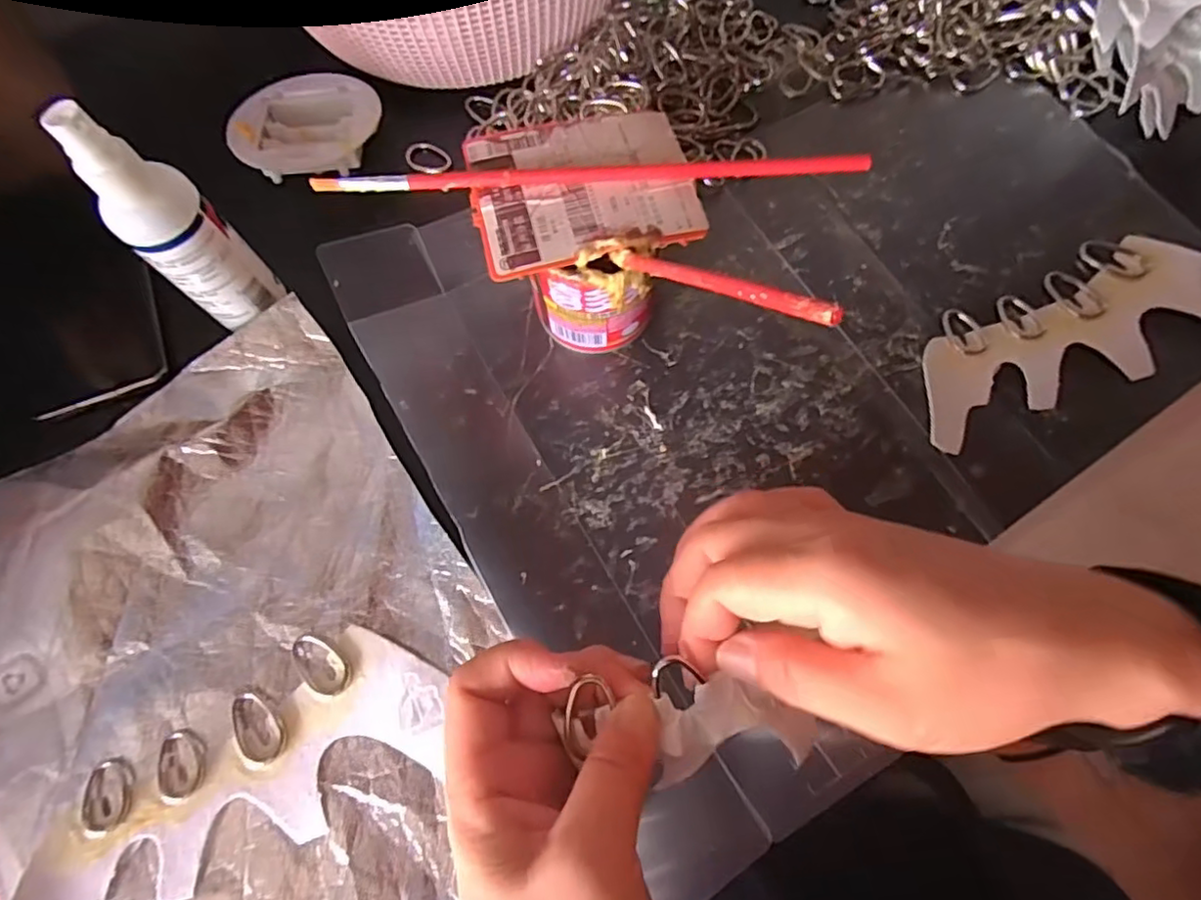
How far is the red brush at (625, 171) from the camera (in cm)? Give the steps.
Opposite edges: (310, 188), (873, 164)
Physical size parallel to the image plane ≈ 25.9 cm
Size in the image = √((873 - 310)² + (188 - 164)²) = 564 px
Focal length ≈ 630 px
Depth = focal length × physical size / size in the image = 630 × 25.9 / 564 = 28.9 cm
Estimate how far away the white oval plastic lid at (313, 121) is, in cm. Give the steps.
Opposite edges: (225, 134), (382, 116)
Physical size parallel to the image plane ≈ 9.5 cm
Size in the image = √((382 - 225)² + (134 - 116)²) = 158 px
Depth = focal length × physical size / size in the image = 630 × 9.5 / 158 = 37.9 cm
